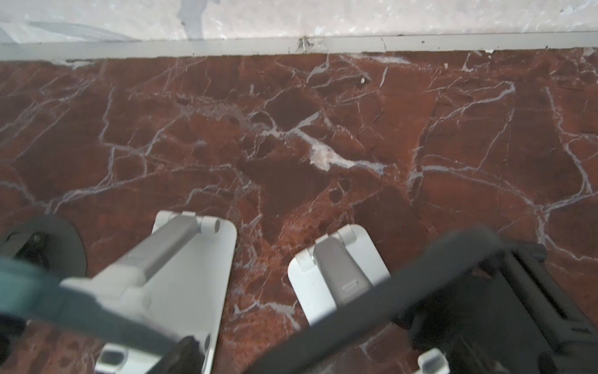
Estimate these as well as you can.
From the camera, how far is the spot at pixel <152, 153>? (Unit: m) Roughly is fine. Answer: 0.27 meters
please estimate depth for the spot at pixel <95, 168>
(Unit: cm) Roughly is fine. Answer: 27 centimeters
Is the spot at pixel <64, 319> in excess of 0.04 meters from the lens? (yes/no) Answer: yes
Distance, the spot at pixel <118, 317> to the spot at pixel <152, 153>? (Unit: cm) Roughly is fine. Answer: 19 centimeters
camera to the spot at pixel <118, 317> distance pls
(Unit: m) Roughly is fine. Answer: 0.11 meters
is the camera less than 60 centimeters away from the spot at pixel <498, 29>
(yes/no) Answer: yes
